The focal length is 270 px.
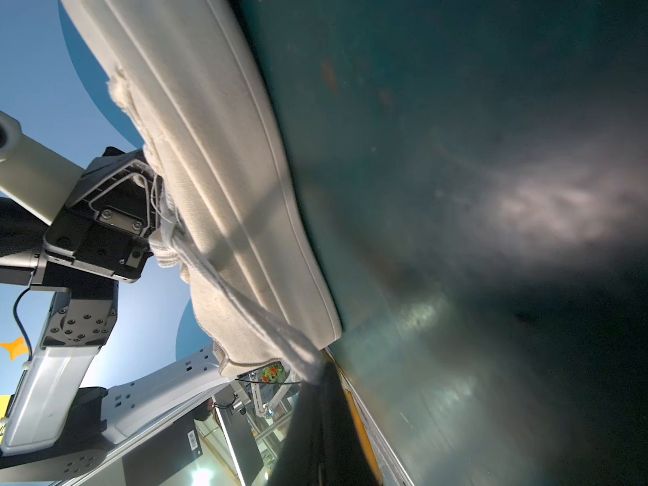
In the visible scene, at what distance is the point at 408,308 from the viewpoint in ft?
0.269

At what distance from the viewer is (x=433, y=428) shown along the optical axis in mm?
116

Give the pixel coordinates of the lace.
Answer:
(260, 316)

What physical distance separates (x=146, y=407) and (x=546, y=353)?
1.738ft

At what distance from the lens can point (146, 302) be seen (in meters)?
0.743

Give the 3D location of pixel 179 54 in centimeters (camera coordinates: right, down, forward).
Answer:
(-4.7, -5.7, 8.2)

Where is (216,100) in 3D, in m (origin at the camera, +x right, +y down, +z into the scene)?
(-0.039, -0.048, 0.094)

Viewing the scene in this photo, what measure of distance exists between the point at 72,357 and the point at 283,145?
1.179 feet

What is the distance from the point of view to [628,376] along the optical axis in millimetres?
36

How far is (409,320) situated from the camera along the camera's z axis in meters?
0.086

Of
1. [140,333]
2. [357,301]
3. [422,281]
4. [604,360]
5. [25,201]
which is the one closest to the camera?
[604,360]

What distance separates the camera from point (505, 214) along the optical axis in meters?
0.039

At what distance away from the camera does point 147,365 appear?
80.2cm

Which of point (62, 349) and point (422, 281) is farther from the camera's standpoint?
point (62, 349)

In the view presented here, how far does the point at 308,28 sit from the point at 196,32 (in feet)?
0.154

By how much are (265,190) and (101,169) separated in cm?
15.4

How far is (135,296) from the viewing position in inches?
28.64

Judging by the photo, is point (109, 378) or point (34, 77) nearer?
point (34, 77)
